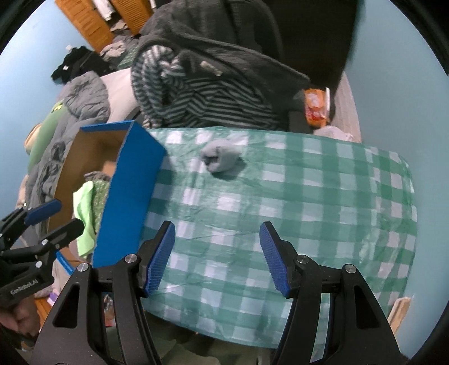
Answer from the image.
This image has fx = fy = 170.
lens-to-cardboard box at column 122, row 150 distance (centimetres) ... 23.3
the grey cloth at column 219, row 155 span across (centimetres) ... 5.6
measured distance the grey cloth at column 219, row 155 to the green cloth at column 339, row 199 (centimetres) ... 21.6
